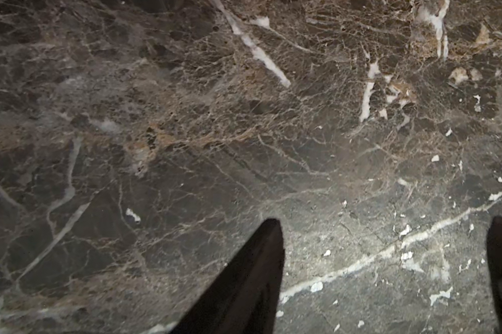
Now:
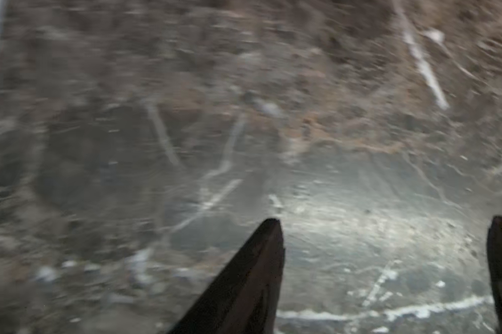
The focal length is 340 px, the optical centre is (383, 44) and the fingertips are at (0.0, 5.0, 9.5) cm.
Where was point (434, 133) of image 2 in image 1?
[284, 111]
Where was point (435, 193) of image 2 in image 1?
[300, 167]
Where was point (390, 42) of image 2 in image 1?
[219, 37]
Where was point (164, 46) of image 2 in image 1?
out of view
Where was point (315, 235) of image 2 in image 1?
[183, 238]
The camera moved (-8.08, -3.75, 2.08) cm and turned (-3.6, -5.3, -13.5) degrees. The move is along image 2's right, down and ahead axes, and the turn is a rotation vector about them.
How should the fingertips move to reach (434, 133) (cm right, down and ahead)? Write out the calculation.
Match in image 1: (284, 111)
Lens distortion: small
Without the rotation = (284, 111) rotated by (3.6, 5.3, 13.5) degrees = (308, 67)
Shift in x = 308 - 434 = -126 px
Pixels from centre = 308 - 383 = -75 px
Depth = (focal length × move right - pixels from centre × move ahead) / shift = (340 × (-8.08) - (-75) × 2.08) / (-126) = (-2747.2 - (-156)) / (-126) = -2591.2 / (-126) = 20.6 cm
Right of the camera ≈ 3.1 cm
Down from the camera ≈ 5.0 cm
From the fingertips = (right, down, depth) - fingertips = (3.1, 5.0, 20.6) - (0.0, 5.0, 9.5) = (3.1, 0.0, 11.1) cm
Would the fingertips close on that exact spot? no
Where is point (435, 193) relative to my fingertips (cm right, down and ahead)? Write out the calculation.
Match in image 1: (300, 167)
Lens distortion: small
Without the rotation = (300, 167) rotated by (3.6, 5.3, 13.5) degrees = (311, 123)
Shift in x = 311 - 435 = -124 px
Pixels from centre = 311 - 383 = -72 px
Depth = (focal length × move right - pixels from centre × move ahead) / shift = (340 × (-8.08) - (-72) × 2.08) / (-124) = (-2747.2 - (-149.76)) / (-124) = -2597.44 / (-124) = 20.9 cm
Right of the camera ≈ 3.3 cm
Down from the camera ≈ 8.6 cm
From the fingertips = (right, down, depth) - fingertips = (3.3, 8.6, 20.9) - (0.0, 5.0, 9.5) = (3.3, 3.6, 11.4) cm
Would the fingertips close on that exact spot? no
